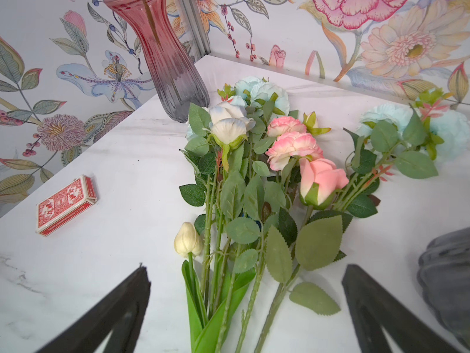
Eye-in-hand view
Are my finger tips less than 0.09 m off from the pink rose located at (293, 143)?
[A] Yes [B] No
B

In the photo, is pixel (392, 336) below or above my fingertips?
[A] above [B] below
B

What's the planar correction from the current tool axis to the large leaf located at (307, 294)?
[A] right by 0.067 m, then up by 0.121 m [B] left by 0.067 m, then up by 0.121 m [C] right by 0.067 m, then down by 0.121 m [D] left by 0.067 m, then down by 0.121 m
C

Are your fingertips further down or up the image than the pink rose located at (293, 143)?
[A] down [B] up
A

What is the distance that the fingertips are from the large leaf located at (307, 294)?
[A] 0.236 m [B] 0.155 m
B

